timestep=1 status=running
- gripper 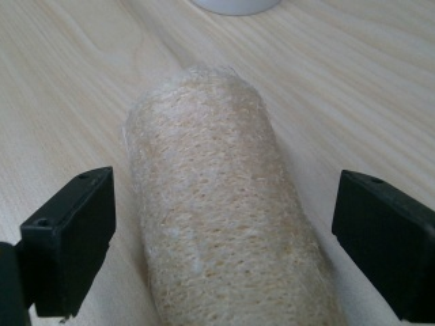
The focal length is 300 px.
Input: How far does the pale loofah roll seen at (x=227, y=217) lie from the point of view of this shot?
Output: roughly 0.069 metres
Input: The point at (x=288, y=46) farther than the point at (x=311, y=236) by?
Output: roughly 0.082 metres
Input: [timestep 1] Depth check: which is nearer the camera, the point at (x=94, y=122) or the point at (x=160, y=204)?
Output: the point at (x=160, y=204)
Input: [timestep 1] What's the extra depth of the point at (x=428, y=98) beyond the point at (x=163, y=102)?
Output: roughly 0.068 metres
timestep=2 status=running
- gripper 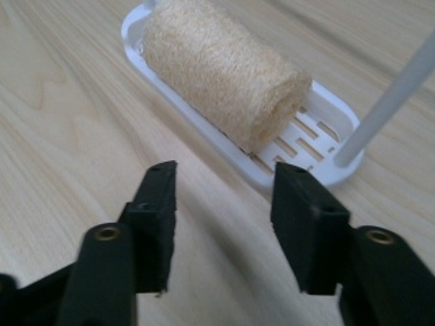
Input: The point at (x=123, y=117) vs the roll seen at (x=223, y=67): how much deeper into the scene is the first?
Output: roughly 0.035 metres
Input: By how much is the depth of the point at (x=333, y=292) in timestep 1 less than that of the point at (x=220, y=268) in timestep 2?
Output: 0.058 metres
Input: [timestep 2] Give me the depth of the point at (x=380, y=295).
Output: roughly 0.055 metres
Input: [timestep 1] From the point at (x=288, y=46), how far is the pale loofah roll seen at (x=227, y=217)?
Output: roughly 0.127 metres
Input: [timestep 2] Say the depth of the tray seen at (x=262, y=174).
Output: roughly 0.150 metres
